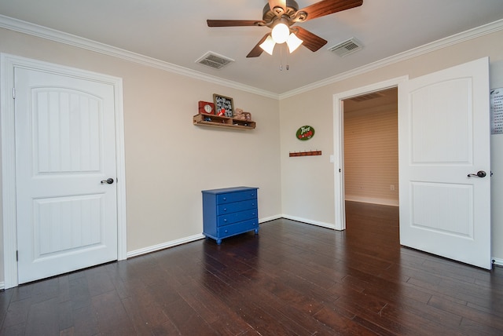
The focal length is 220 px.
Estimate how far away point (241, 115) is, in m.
3.757
